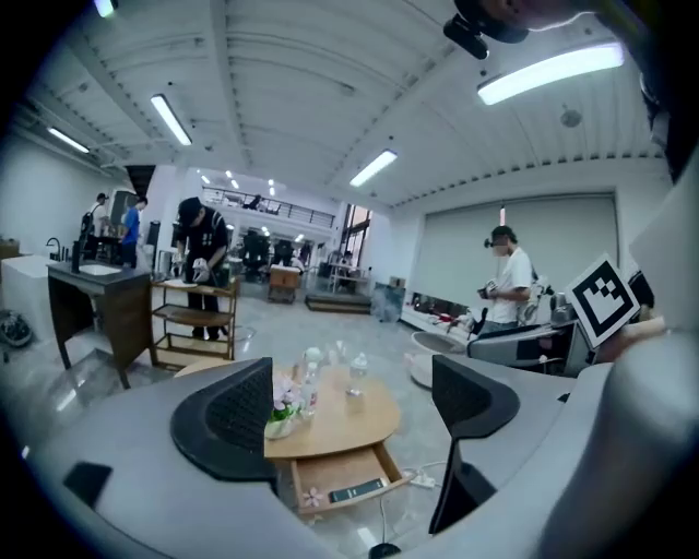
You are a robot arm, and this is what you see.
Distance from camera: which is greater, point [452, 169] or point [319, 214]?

Point [319, 214]

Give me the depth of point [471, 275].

Approximately 2.50 m

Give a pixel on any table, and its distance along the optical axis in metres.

[338, 431], 0.46 m

